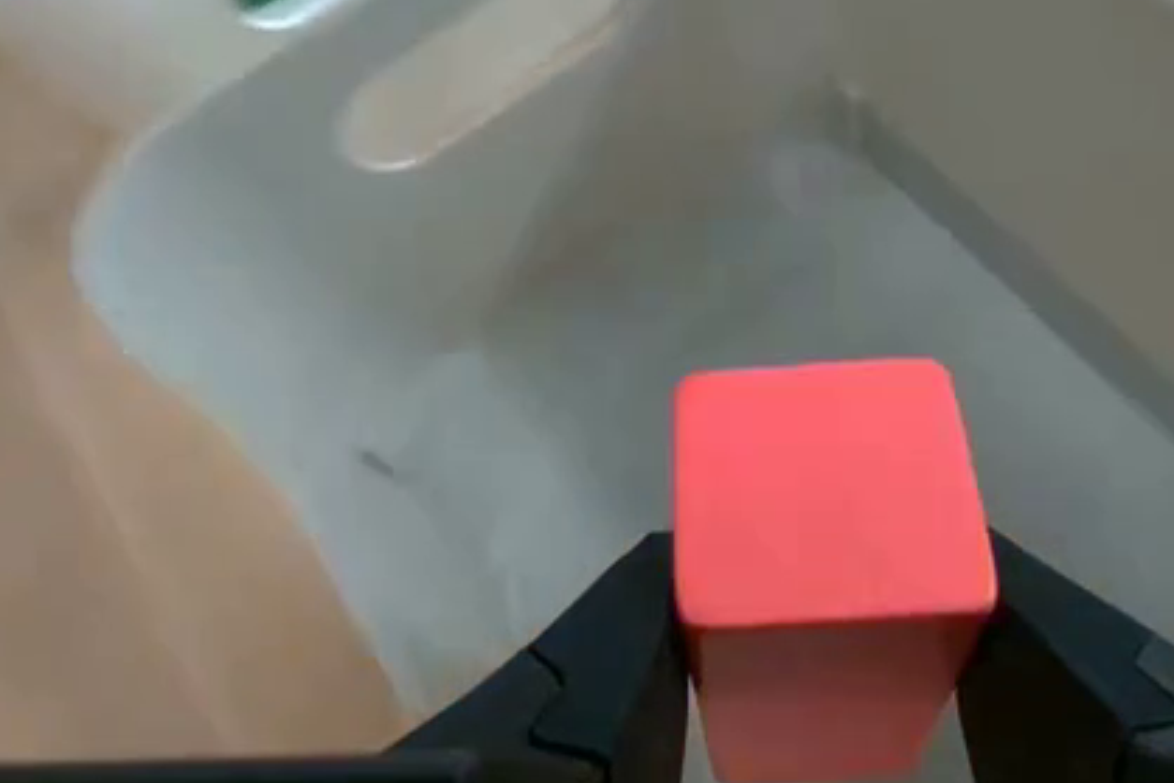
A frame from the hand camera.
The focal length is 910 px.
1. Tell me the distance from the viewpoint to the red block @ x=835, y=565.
Close to 0.086 metres.
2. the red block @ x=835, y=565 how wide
0.029 metres or so.
